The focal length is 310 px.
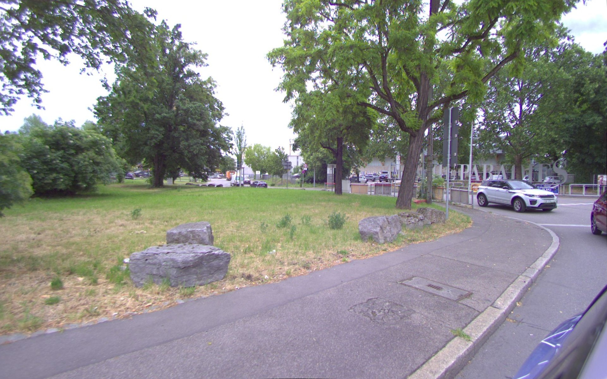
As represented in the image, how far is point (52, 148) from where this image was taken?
1699cm

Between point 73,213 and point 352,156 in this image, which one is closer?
point 73,213

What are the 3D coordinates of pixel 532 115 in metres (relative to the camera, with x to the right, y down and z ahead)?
(23.80, -6.90, 32.08)

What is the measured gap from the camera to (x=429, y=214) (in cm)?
1016

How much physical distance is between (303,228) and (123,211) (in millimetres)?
6621

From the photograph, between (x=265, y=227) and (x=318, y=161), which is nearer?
(x=265, y=227)

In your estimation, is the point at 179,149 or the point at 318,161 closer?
the point at 179,149

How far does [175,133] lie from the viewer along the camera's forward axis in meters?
26.8

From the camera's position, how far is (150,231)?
719 centimetres

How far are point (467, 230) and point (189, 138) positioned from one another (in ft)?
82.8

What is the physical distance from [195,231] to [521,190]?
1730 cm

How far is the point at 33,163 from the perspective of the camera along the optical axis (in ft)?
51.6

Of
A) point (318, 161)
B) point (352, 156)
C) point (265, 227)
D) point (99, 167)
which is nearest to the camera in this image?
point (265, 227)

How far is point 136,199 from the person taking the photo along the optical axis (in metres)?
15.8

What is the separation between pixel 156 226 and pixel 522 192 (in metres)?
17.3

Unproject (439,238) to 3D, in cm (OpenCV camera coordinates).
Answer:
(339, 123, 757)

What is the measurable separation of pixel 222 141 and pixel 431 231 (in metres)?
33.9

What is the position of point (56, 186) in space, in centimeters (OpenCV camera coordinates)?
(-1235, 2, 1596)

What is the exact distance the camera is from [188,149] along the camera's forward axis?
26.2 metres

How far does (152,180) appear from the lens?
31.3m

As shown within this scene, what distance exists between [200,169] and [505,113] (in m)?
35.7

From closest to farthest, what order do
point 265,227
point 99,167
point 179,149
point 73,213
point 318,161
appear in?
point 265,227, point 73,213, point 99,167, point 179,149, point 318,161

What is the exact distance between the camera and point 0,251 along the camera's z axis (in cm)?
519
